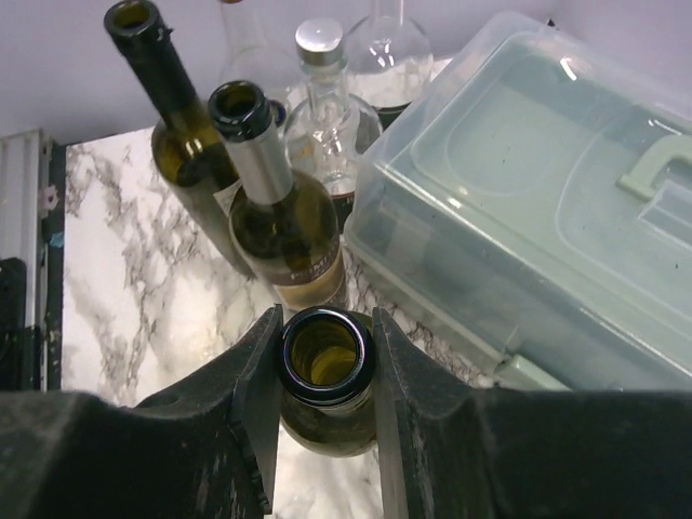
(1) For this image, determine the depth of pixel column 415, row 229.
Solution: 28.5 centimetres
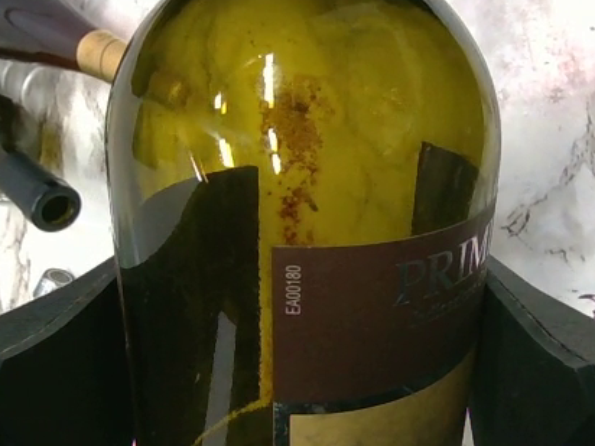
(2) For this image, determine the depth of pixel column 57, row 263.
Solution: 41.6 centimetres
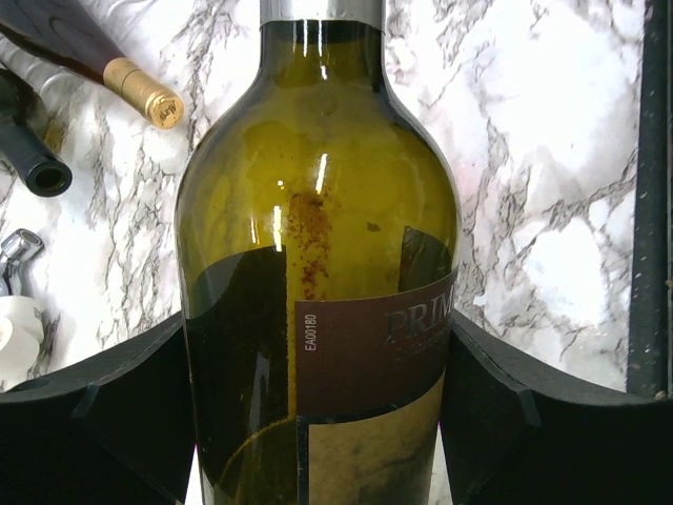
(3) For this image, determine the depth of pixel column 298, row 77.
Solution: 8.8 centimetres
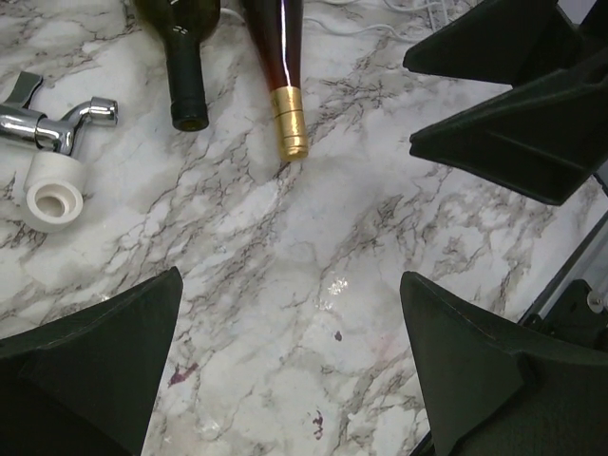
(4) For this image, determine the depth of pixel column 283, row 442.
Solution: 33.1 centimetres
